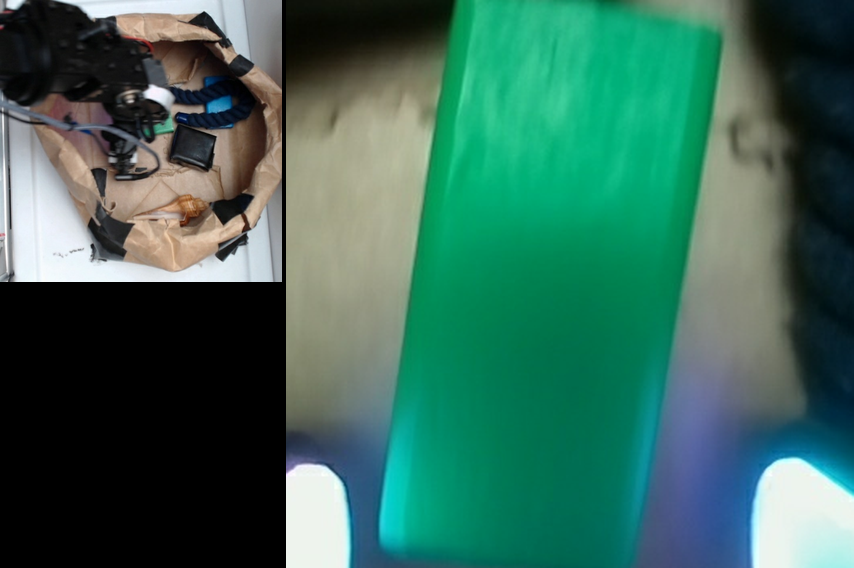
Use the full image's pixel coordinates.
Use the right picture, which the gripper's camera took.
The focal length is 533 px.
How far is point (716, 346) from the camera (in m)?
0.066
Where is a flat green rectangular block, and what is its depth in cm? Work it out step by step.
Pixel: (554, 288)
Edges: (415, 261), (678, 305)
Size in the image = √((678 − 415)² + (305 − 261)²) = 267 px
Actual size ≈ 2.7 cm
Depth = focal length × actual size ÷ size in the image = 533 × 2.7 ÷ 267 = 5.4 cm
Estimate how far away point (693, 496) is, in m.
0.067
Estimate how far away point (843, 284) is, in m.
0.065
